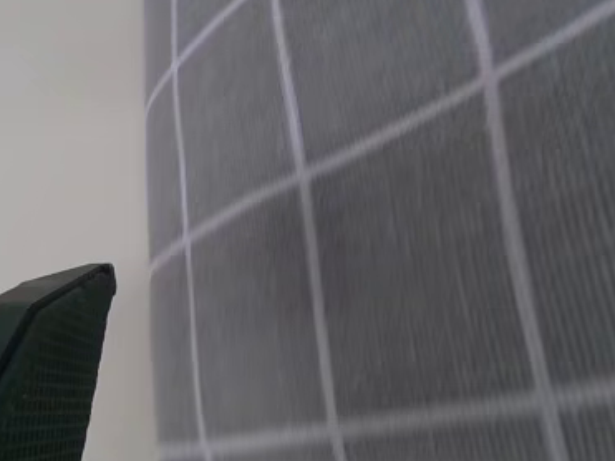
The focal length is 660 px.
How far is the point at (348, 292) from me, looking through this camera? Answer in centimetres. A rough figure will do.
9 cm

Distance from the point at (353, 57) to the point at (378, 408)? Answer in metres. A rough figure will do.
0.05 m

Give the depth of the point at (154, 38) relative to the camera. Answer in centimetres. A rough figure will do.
16 cm

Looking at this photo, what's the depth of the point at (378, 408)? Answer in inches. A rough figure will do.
3 in

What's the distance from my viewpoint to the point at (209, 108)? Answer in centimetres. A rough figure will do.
13 cm

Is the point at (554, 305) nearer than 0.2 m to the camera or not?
yes

